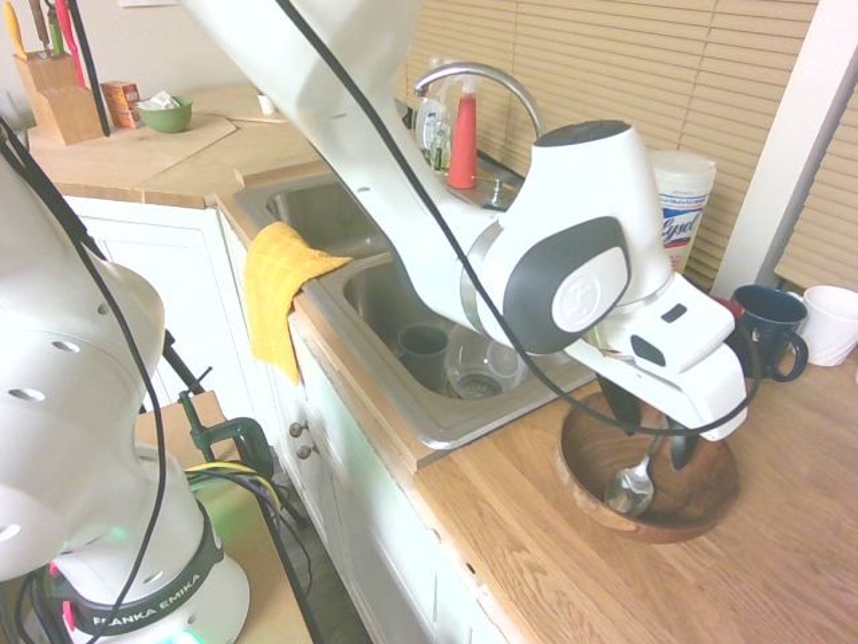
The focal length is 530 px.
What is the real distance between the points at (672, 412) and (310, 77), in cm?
38.2
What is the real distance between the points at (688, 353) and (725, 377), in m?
0.042
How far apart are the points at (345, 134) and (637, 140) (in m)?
0.199
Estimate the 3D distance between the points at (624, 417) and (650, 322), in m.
0.202
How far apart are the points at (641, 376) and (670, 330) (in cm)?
7.9
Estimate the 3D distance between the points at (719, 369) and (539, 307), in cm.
16.4
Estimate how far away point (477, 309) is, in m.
0.366
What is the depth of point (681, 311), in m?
0.401
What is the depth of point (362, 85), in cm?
26.0
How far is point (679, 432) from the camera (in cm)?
47.1
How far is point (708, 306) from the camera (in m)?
0.399
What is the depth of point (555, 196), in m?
0.349
